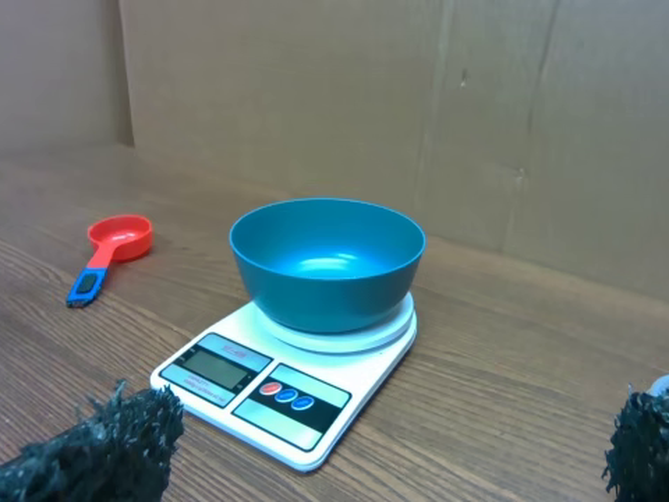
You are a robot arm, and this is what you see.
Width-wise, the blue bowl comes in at 0.136 m.
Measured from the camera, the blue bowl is 0.472 m away.
